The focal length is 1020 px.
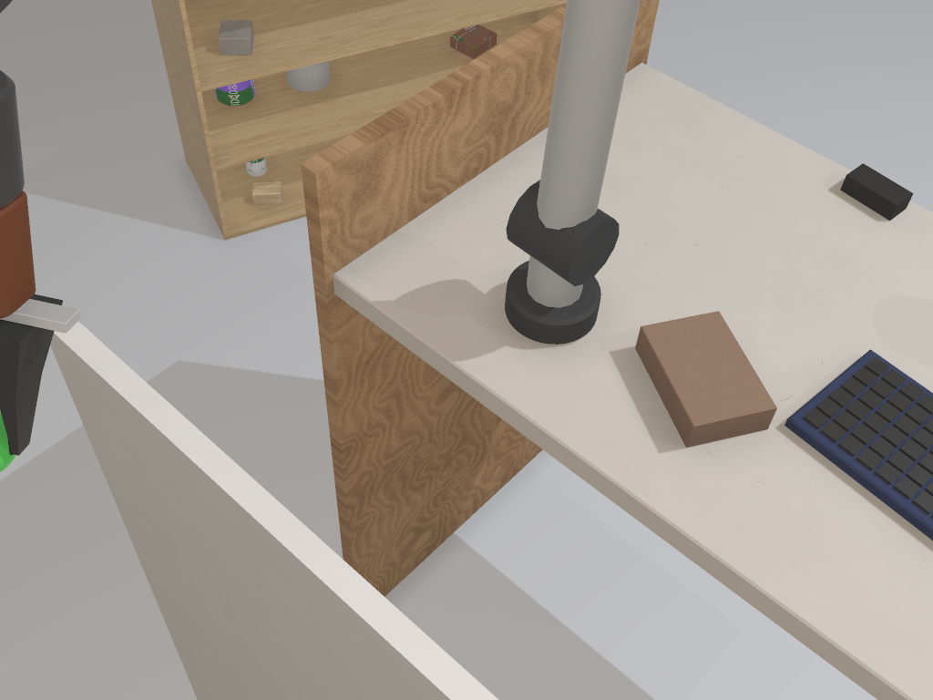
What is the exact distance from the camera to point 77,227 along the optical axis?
217.1 centimetres

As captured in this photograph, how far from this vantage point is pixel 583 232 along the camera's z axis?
2.910 ft

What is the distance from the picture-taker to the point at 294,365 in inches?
76.77

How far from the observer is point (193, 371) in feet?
6.338

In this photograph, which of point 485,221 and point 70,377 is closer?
point 70,377

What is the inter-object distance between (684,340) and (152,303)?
137.0 cm

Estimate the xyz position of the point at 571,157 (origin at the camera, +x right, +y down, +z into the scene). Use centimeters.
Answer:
(8.6, -15.7, 83.7)

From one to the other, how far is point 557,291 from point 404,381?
0.380 metres

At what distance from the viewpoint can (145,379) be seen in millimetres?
1915

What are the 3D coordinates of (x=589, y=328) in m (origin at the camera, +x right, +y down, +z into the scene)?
(0.119, -0.021, 0.990)

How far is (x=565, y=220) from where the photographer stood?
2.910 feet

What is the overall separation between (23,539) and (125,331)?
46.4cm

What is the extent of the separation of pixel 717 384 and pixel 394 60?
1.562m

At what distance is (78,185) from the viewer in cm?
225.7

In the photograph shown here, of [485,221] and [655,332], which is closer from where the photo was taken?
[655,332]

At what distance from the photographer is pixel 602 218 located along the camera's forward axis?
0.895 meters

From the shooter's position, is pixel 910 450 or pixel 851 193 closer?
pixel 910 450

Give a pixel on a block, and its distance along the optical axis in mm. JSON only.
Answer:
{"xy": [876, 191], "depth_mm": 1117}
